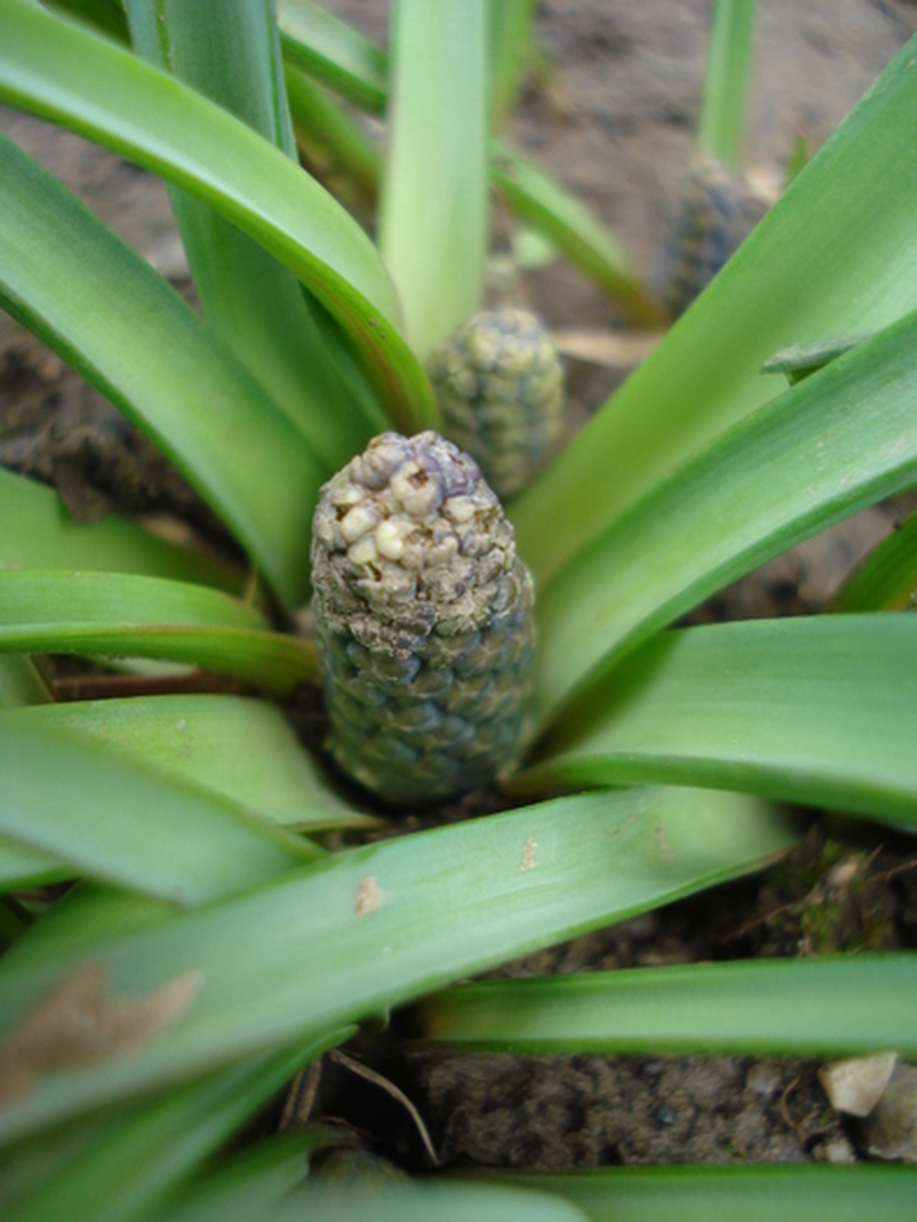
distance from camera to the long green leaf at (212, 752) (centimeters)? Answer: About 7.0cm.
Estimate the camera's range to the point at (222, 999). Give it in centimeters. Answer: About 5.2cm.
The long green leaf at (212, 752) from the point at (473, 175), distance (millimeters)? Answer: About 43mm.
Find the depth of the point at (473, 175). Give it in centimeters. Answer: About 8.4cm.
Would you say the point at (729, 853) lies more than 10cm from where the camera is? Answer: No.
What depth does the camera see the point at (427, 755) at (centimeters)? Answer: About 7.5cm.
